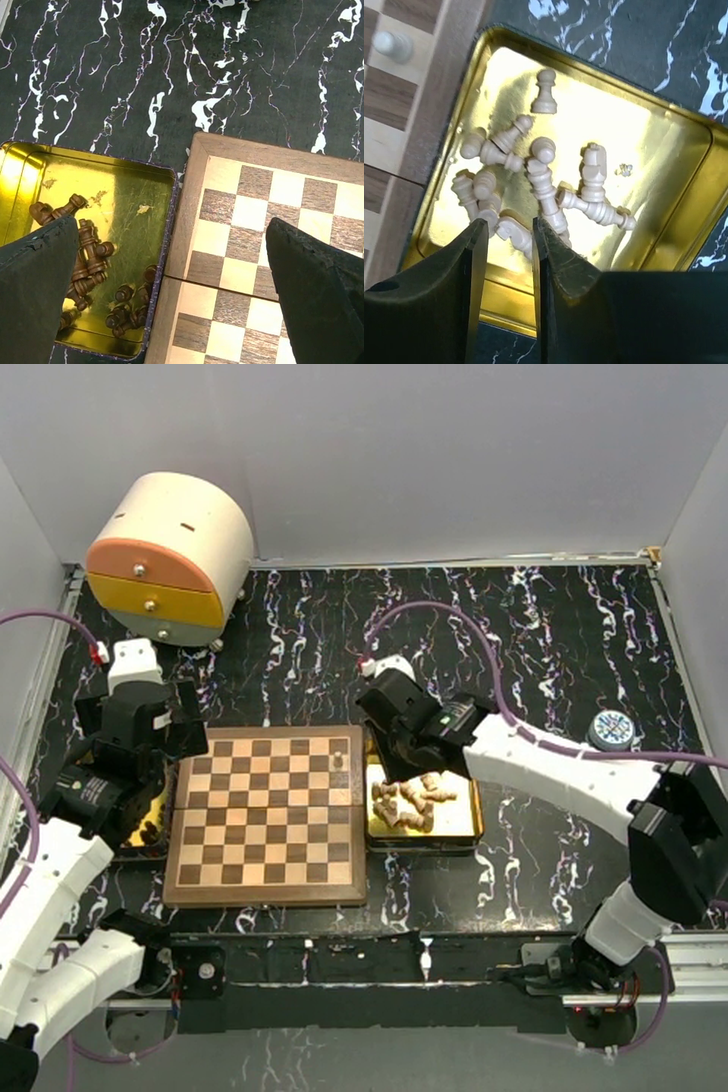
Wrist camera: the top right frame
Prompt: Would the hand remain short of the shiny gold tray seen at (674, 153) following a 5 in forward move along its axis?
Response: No.

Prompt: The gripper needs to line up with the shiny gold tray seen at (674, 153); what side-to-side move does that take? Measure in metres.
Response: Best guess: 0.114 m right.

